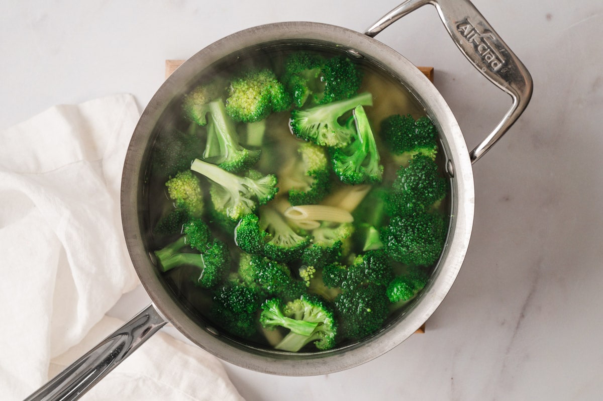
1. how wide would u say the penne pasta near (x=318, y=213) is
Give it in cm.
1.2 centimetres.
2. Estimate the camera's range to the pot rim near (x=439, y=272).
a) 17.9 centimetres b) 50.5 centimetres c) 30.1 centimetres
b
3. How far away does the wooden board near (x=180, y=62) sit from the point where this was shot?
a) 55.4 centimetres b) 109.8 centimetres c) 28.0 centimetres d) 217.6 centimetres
a
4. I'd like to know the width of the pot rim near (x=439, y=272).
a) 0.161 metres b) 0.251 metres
b
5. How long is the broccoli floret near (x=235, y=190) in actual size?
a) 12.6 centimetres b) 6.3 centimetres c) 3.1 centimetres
b
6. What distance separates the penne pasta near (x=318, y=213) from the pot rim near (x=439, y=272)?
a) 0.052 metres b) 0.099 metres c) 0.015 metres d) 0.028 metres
b
